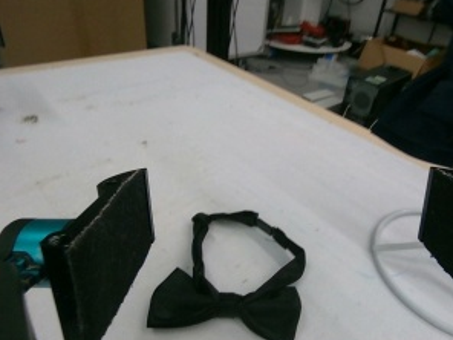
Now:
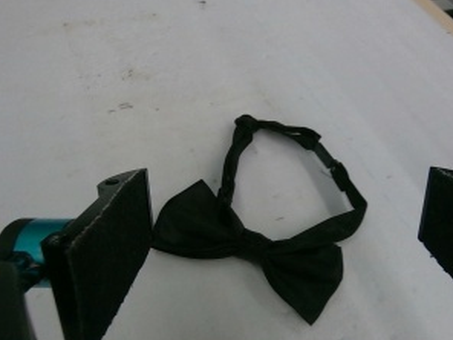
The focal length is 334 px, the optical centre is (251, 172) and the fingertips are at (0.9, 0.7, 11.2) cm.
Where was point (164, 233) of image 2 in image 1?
[159, 313]
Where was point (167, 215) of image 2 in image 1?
[157, 300]
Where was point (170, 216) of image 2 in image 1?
[160, 301]
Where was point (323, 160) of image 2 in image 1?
[265, 230]
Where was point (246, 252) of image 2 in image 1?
[226, 310]
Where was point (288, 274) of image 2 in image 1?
[262, 317]
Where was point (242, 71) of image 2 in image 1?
[187, 183]
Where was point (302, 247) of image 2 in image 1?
[266, 291]
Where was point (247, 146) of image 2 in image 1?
[205, 235]
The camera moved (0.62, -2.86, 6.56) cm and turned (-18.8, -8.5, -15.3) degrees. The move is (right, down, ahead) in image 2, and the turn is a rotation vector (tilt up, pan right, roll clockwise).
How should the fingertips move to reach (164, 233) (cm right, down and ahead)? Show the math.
Same point in image 1: (159, 313)
Lens distortion: small
Corrected for the turn = (159, 313) rotated by (18.8, 8.5, 15.3) degrees = (198, 175)
Shift in y = 175 − 233 = -58 px
Pixels from centre = 175 − 172 = 3 px
Depth = (focal length × move down − pixels from centre × move ahead) / shift = (334 × (-2.86) − 3 × 6.56) / (-58) = (-955.24 − 19.68) / (-58) = -974.92 / (-58) = 16.8 cm
Right of the camera = (x − centre x) × depth / focal length = (164 − 251) × 16.8 / 334 = -4.4 cm
Down from the camera = (y − centre y) × depth / focal length = (233 − 172) × 16.8 / 334 = 3.1 cm
From the fingertips = (right, down, depth) − fingertips = (-4.4, 3.1, 16.8) − (0.9, 0.7, 11.2) = (-5.3, 2.4, 5.6) cm
Between the fingers? no
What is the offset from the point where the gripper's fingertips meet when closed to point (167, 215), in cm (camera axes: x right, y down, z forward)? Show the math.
Same point in image 1: (157, 300)
Lens distortion: small
Corrected for the turn = (157, 300) rotated by (18.8, 8.5, 15.3) degrees = (199, 164)
Shift in y = 164 − 215 = -51 px
Pixels from centre = 164 − 172 = -8 px
Depth = (focal length × move down − pixels from centre × move ahead) / shift = (334 × (-2.86) − (-8) × 6.56) / (-51) = (-955.24 − (-52.48)) / (-51) = -902.76 / (-51) = 17.7 cm
Right of the camera = (x − centre x) × depth / focal length = (167 − 251) × 17.7 / 334 = -4.5 cm
Down from the camera = (y − centre y) × depth / focal length = (215 − 172) × 17.7 / 334 = 2.3 cm
From the fingertips = (right, down, depth) − fingertips = (-4.5, 2.3, 17.7) − (0.9, 0.7, 11.2) = (-5.4, 1.6, 6.5) cm
Between the fingers? no
